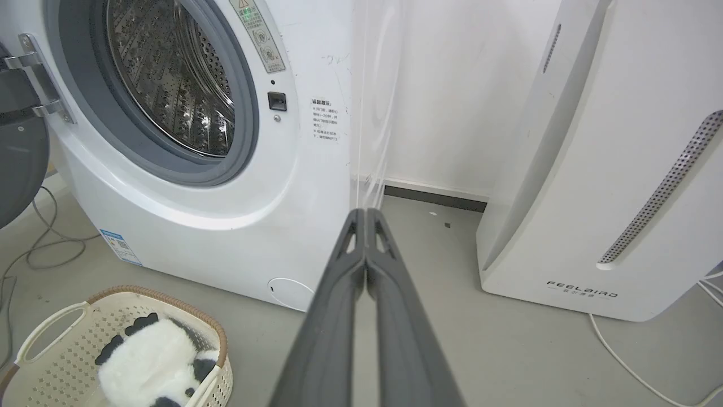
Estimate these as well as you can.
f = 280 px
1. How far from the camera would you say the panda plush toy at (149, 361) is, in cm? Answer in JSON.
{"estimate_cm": 42.2}
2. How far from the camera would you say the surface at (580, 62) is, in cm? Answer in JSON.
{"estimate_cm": 38.7}
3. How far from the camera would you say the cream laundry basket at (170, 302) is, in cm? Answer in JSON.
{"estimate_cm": 48.3}
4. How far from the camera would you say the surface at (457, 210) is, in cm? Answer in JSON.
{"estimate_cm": 95.1}
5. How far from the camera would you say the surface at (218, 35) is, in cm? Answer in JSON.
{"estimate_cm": 31.2}
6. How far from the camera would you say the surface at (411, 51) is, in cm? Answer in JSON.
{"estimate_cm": 71.8}
